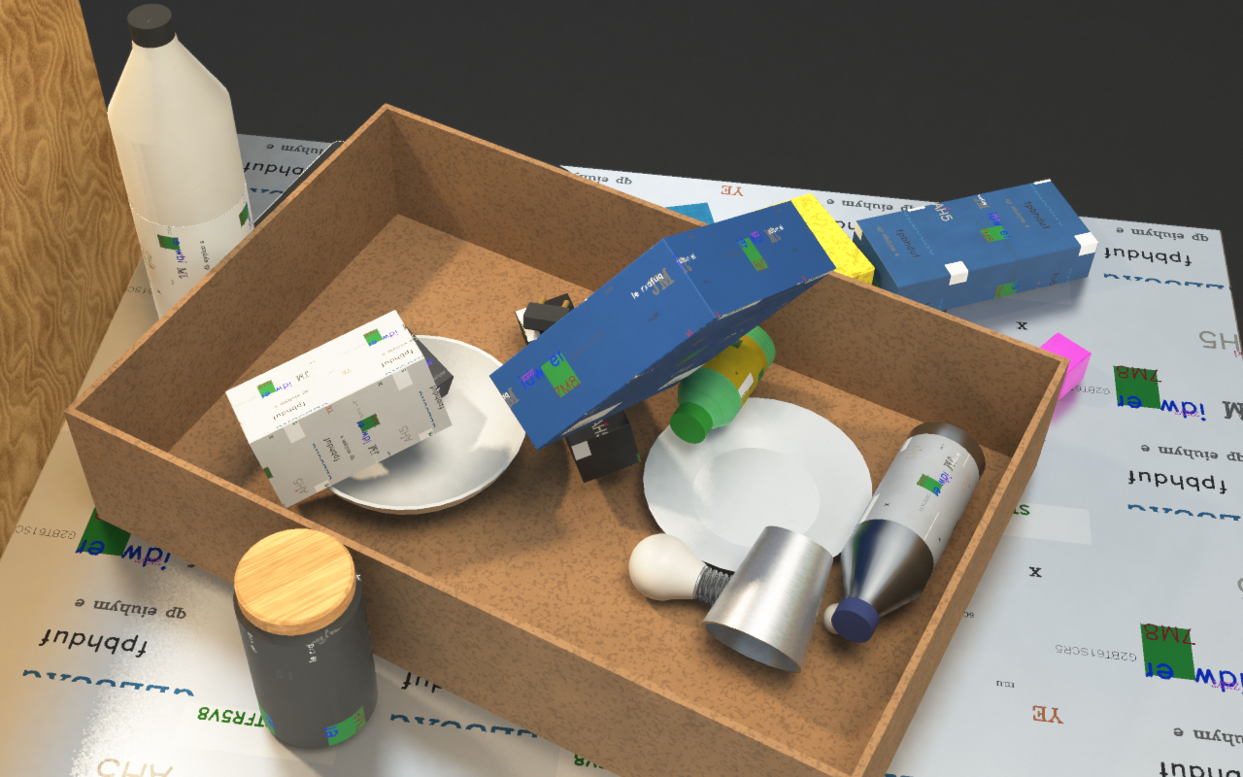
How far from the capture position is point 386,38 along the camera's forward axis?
3.055 meters

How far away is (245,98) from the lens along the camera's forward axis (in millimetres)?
2927

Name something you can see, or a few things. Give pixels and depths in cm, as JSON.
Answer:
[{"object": "jar", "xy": [306, 637], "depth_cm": 103.6}]

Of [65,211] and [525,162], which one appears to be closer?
[525,162]

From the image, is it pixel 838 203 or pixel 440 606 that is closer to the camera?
pixel 440 606

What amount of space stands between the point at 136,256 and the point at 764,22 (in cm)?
169.6

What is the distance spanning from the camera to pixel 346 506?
1.268m

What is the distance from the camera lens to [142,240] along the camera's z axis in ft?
4.206

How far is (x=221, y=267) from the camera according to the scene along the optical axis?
127.2cm

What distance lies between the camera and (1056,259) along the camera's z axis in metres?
1.429

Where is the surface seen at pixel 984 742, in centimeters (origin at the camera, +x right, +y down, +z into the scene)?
(24.8, 24.2, 114.6)

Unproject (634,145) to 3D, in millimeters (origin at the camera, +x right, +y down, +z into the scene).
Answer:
(22, -416, 2865)

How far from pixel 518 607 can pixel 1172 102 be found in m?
2.167

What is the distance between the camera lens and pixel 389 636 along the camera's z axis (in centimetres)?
115.2

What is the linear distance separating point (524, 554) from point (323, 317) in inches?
11.87

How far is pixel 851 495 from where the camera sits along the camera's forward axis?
1.267 m

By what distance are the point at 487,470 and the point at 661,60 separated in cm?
188.0

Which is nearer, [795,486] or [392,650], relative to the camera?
[392,650]
